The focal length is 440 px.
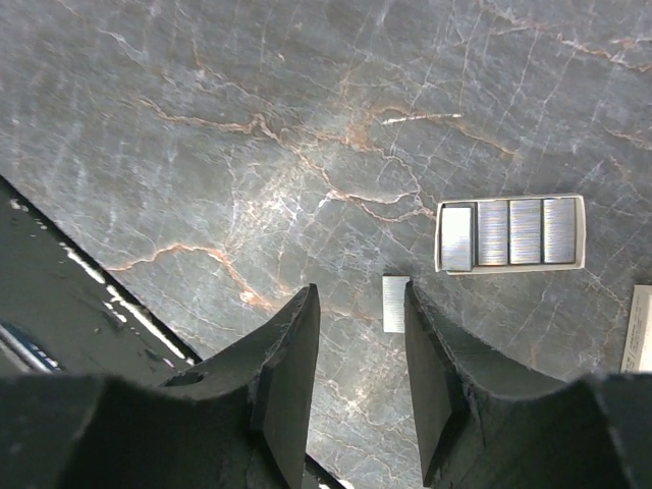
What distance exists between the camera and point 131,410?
38 millimetres

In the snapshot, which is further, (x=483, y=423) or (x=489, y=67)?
(x=489, y=67)

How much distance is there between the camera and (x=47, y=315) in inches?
9.66

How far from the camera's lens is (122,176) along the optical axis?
0.735 feet

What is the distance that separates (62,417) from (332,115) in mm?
176

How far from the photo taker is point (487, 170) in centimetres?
18.2

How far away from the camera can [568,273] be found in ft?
0.590

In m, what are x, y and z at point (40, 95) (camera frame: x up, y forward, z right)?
(0.073, 0.228, -0.139)

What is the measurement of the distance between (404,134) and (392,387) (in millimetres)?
117

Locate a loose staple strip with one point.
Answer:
(395, 304)

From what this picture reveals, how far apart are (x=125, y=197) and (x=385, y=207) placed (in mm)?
128

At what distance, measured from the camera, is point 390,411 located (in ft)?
0.687

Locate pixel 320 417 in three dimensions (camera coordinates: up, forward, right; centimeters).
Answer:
(-8.6, 21.9, -0.2)

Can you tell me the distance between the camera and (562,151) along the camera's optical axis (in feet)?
0.568

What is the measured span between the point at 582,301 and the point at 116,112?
231 mm

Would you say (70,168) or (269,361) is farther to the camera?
(70,168)

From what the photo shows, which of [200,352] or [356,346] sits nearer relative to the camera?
[356,346]

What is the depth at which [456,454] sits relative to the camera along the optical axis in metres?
0.064
